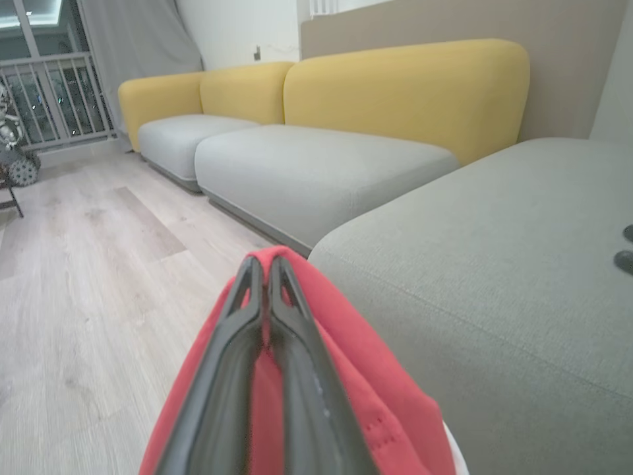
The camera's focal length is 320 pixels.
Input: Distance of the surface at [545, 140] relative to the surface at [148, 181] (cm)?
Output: 225.3
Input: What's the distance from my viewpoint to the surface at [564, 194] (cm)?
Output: 72.7
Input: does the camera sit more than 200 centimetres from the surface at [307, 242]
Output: no
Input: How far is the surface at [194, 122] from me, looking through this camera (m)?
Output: 2.059
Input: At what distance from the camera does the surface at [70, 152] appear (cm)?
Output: 297.8
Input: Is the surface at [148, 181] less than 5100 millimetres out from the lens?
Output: yes
